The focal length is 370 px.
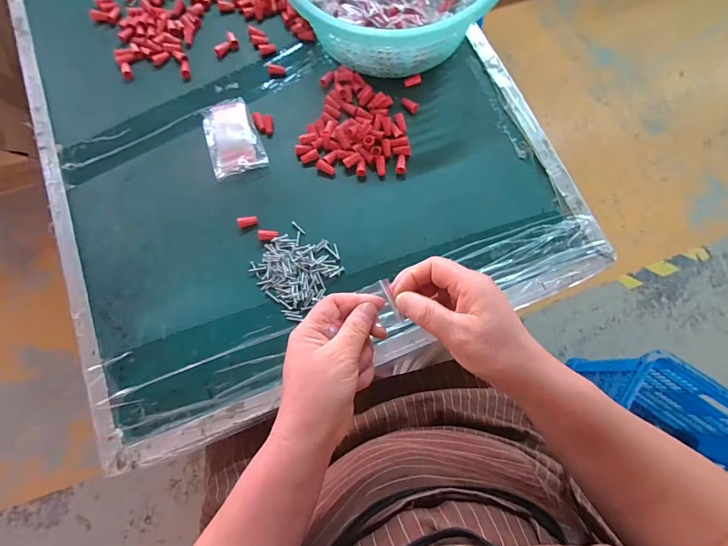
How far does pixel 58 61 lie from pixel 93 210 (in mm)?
248

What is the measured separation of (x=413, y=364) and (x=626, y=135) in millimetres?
1287

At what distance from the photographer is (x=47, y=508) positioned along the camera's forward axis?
1.038m

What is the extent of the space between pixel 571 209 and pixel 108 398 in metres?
0.566

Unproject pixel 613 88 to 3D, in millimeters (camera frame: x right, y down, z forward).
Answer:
(912, -675, 1359)

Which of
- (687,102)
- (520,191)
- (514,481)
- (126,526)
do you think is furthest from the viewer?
(687,102)

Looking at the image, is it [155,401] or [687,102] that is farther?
[687,102]

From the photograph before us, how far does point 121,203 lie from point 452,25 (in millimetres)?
450

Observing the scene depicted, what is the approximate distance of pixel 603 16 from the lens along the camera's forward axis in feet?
5.193

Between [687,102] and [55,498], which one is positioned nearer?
[55,498]

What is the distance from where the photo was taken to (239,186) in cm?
45.7

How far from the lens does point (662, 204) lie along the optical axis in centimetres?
123.6

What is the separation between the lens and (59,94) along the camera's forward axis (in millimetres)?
515

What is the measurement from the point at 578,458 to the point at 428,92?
1.472ft

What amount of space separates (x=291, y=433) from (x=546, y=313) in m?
1.138

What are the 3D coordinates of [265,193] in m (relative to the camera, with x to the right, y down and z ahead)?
(-0.121, -0.098, 0.456)

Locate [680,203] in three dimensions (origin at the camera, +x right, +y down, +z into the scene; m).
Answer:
(1.053, -0.229, 1.237)

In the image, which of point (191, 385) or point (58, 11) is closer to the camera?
point (191, 385)

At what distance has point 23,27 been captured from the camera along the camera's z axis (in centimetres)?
54.0

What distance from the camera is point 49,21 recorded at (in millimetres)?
540

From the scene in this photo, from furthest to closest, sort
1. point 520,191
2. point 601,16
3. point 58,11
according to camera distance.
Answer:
1. point 601,16
2. point 58,11
3. point 520,191

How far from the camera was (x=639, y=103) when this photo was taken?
137.3 centimetres

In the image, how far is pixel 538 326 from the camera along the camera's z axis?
3.924 feet
